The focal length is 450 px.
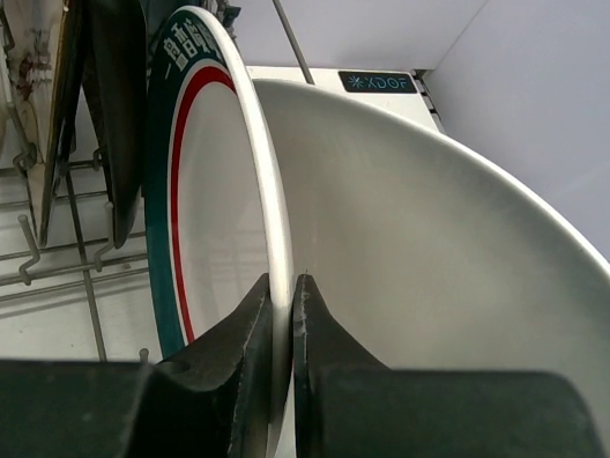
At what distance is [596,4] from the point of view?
436 mm

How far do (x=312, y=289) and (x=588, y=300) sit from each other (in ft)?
0.232

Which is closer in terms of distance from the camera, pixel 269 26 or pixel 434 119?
pixel 269 26

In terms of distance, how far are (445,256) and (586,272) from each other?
49 mm

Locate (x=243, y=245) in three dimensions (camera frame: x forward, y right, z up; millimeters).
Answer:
(196, -27, -7)

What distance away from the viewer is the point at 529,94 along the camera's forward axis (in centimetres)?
50.8

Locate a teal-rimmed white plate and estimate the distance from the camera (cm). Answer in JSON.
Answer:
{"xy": [207, 206], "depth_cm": 21.6}

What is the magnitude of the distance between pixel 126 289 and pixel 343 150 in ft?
0.787

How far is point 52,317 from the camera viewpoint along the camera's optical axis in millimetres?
321

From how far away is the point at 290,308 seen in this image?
0.111 metres

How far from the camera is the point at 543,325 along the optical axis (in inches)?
5.06

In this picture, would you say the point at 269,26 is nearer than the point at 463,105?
Yes

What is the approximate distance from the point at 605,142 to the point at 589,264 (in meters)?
0.413

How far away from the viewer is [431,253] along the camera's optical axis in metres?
0.160

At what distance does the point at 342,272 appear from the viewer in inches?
7.76

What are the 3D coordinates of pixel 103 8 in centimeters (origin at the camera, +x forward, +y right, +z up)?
(17.6, -7.8, 8.6)

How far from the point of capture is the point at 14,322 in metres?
0.311

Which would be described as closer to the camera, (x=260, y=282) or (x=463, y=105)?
(x=260, y=282)
